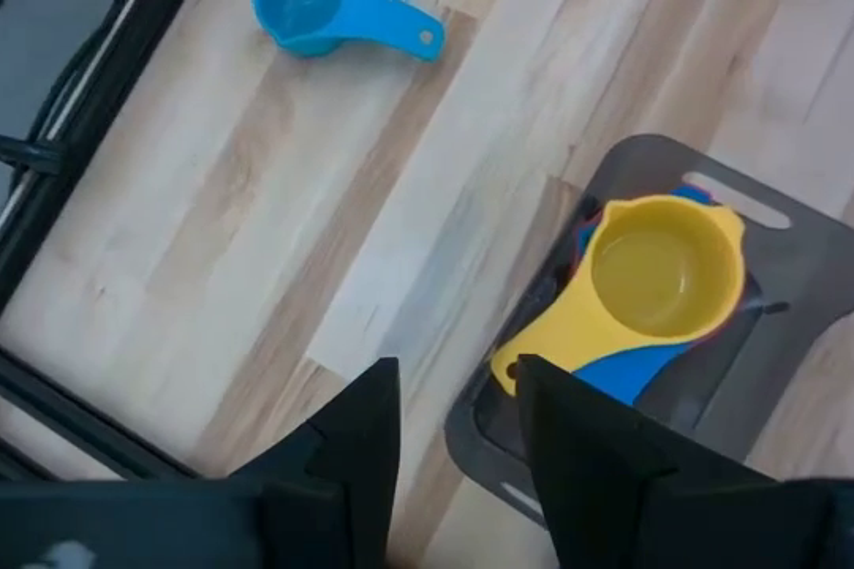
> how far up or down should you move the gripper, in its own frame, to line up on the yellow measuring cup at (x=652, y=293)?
5.2 cm down
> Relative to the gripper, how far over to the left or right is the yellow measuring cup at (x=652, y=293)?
13.6 cm right
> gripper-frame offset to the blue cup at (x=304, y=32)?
8.8 cm left, 10.5 cm up, 31.4 cm forward
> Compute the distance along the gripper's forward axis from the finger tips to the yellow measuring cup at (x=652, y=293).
approximately 19.4 cm
